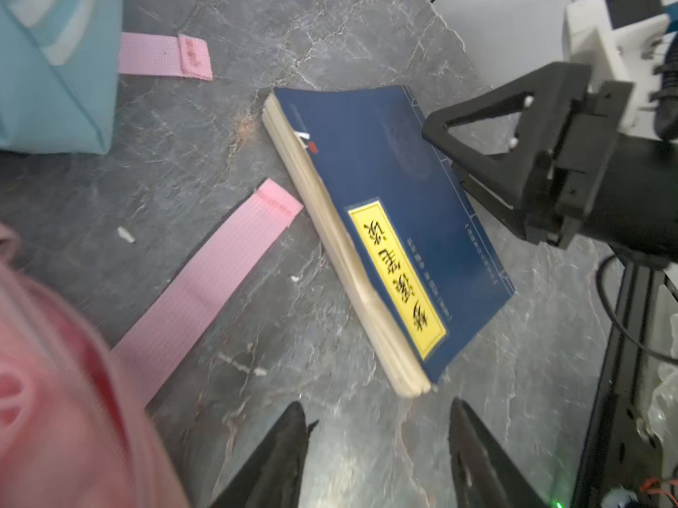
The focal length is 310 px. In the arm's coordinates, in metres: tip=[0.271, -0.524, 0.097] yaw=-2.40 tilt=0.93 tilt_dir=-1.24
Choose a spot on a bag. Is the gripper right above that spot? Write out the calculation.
Bag: pixel (53, 440)
Where the gripper would land: (303, 395)
Gap right in the image ~ -0.088 m
Gap up in the image ~ -0.007 m
Image right, in the arm's axes = (cos(yaw), sin(yaw)) = (cos(-2.40), sin(-2.40)) = (-0.737, -0.675)
Image up, in the arm's axes = (-sin(yaw), cos(yaw)) = (0.675, -0.737)
Move = gap right * image right + gap up * image up = -0.088 * (-0.737, -0.675) + (-0.007) * (0.675, -0.737) = (0.060, 0.065) m
Goal = tip + move = (0.271, -0.524) + (0.060, 0.065) = (0.331, -0.459) m
Length of the move = sqrt(0.060**2 + 0.065**2) = 0.088 m
Lined up (within 0.02 m)? 0.088 >= 0.02, so no
